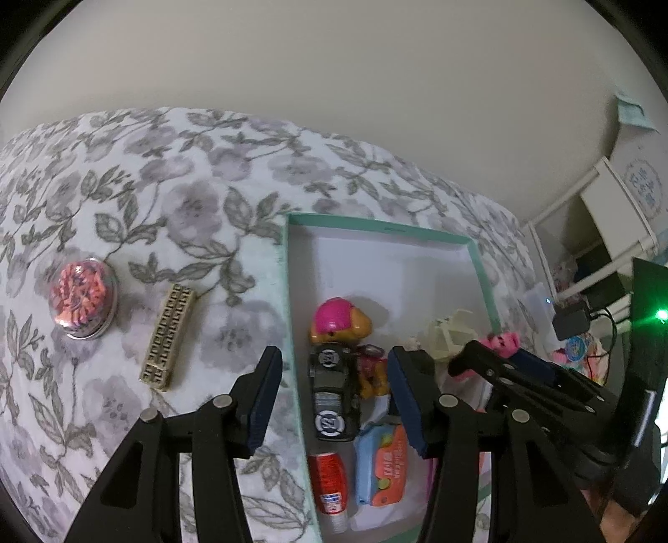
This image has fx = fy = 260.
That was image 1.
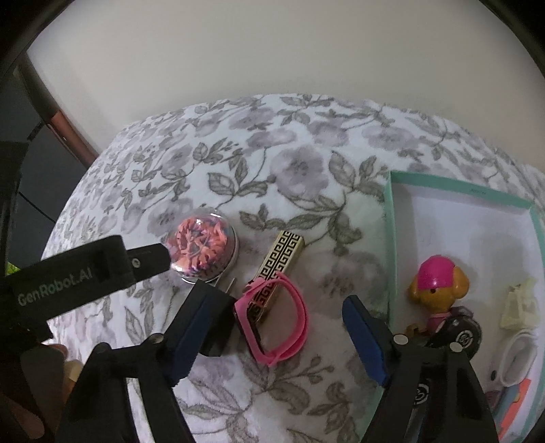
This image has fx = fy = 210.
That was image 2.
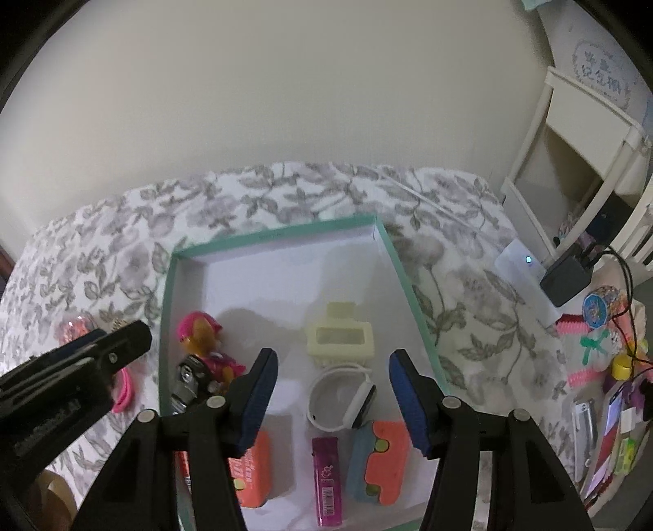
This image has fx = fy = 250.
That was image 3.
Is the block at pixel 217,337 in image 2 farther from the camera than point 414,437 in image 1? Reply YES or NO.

YES

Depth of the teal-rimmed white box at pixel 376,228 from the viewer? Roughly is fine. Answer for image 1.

10 in

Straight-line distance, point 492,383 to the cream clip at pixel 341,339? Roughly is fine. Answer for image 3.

6 in

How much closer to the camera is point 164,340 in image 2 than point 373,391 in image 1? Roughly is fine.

4 in

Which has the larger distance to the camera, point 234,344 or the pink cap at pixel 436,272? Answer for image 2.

Point 234,344

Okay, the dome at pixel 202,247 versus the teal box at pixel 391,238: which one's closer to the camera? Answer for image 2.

The teal box

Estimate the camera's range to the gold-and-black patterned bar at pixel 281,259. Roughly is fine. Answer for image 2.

6 in

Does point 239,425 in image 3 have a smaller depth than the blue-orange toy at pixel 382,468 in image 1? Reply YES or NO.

YES

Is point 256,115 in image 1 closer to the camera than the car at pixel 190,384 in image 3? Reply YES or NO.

NO

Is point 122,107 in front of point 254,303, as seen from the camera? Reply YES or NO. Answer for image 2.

NO

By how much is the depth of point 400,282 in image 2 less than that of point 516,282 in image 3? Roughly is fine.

4 in

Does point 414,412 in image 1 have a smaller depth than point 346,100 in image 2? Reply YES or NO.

YES

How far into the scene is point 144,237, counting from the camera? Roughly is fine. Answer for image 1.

7 in

